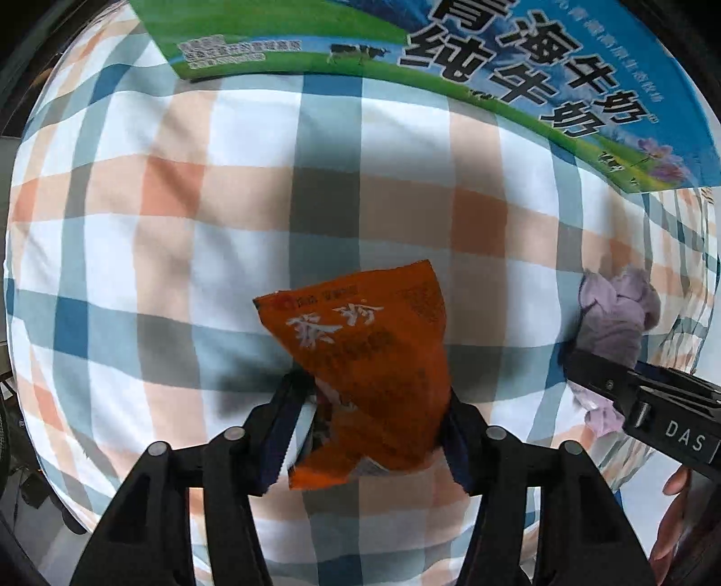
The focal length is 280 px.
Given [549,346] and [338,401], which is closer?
[338,401]

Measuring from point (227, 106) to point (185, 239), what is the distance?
0.061 metres

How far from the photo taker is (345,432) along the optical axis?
91 mm

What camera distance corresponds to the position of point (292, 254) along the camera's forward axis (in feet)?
0.339

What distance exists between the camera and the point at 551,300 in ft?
0.417

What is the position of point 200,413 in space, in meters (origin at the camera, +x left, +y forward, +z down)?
(0.074, 0.104, 0.049)

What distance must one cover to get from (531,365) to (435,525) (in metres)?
0.113

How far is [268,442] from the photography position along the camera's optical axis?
71mm

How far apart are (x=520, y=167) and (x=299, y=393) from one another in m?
0.149

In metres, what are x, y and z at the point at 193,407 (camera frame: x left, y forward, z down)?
(0.077, 0.103, 0.047)

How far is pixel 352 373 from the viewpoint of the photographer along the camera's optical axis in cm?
8.4

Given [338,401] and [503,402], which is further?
[503,402]

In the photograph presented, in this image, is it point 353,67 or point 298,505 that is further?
point 298,505

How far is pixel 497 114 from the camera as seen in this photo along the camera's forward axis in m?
0.107

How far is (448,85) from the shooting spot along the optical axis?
3.76 inches

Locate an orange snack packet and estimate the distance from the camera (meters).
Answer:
(370, 361), 0.084 meters

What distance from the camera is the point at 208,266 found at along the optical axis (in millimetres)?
98

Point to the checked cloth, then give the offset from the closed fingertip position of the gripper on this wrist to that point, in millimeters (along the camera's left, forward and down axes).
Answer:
[180,253], offset (74, -36, -55)

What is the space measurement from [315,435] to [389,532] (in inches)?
3.67
